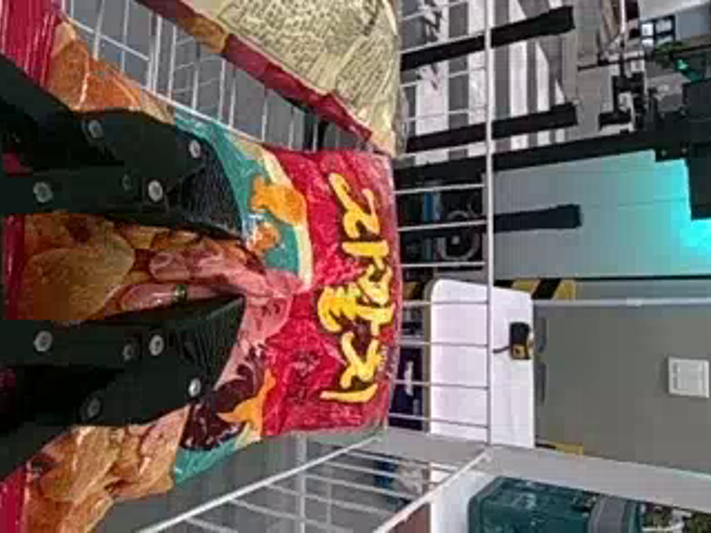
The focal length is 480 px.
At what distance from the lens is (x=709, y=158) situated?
39.15 inches

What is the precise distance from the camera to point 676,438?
60.11 inches

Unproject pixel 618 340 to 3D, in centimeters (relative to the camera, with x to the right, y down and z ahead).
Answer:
(95.7, 27.1, 166.0)

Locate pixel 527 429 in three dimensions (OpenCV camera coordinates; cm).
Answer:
(40.1, 38.0, 108.5)

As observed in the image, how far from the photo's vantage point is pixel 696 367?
1513 mm

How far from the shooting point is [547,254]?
1837mm

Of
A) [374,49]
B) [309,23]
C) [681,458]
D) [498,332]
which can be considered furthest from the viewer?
[681,458]

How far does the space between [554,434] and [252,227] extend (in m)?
1.86

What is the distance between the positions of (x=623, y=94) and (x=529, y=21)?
7.23 meters

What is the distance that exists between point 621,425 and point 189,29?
1.87 meters

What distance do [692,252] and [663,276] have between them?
12.6cm

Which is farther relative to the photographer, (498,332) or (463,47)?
(463,47)

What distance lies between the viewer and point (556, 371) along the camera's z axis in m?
1.77

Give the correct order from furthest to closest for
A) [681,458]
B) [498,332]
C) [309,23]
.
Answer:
[681,458]
[498,332]
[309,23]

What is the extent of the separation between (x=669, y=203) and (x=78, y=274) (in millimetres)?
1899

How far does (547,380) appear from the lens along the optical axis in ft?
5.87

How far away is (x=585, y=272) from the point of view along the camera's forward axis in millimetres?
1756

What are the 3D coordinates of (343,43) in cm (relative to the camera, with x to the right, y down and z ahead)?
(-0.6, -12.0, 25.9)

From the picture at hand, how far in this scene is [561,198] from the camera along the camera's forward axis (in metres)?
1.82

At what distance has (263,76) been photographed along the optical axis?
9.83 inches

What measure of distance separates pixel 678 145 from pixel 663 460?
3.734 ft

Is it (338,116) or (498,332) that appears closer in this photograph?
(338,116)

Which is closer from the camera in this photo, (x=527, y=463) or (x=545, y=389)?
(x=527, y=463)
